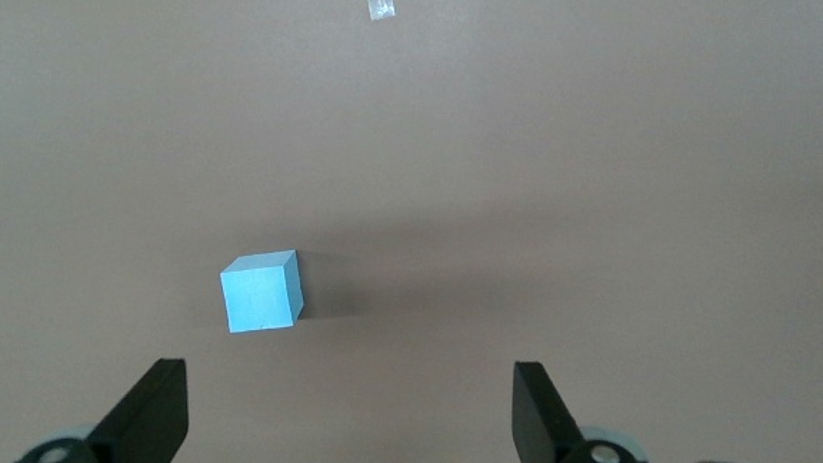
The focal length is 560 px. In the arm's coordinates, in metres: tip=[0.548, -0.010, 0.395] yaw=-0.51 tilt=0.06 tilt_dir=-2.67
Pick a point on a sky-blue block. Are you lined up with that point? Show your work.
Sky-blue block: at (263, 299)
Spot straight below the gripper: (390, 170)
Offset right in the picture ≈ -0.120 m
Offset up in the picture ≈ -0.112 m
Picture right, in the arm's axes = (cos(yaw), sin(yaw)) = (cos(-0.51), sin(-0.51)) = (0.873, -0.488)
Picture up, in the arm's axes = (-sin(yaw), cos(yaw)) = (0.488, 0.873)
Move = offset right * picture right + offset up * picture up = -0.120 * (0.873, -0.488) + (-0.112) * (0.488, 0.873) = (-0.159, -0.039) m
Target = tip + move = (0.548, -0.010) + (-0.159, -0.039) = (0.389, -0.049) m
Distance to move = sqrt((-0.159)^2 + (-0.039)^2) = 0.164 m
Lined up (within 0.02 m)? 0.164 >= 0.02, so no
